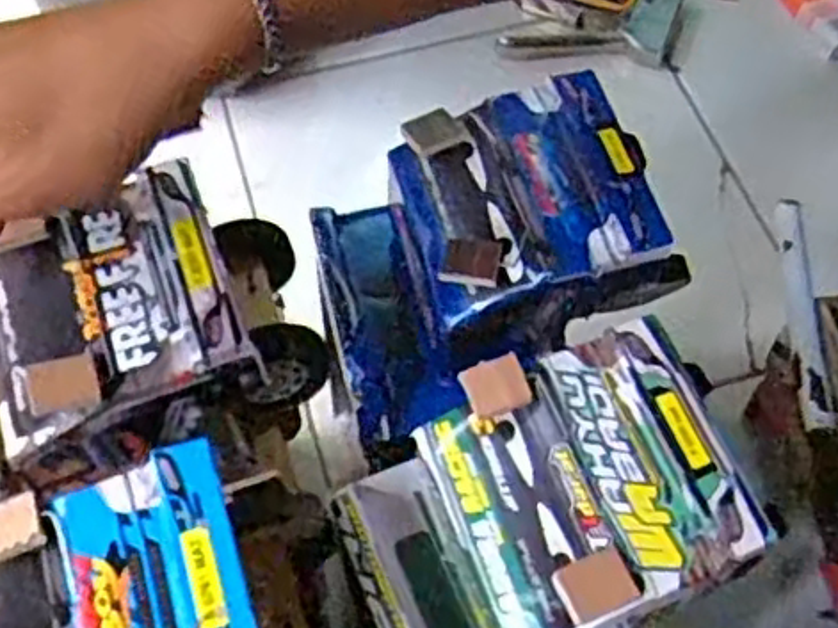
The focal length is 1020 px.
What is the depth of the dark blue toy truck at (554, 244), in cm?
47.5
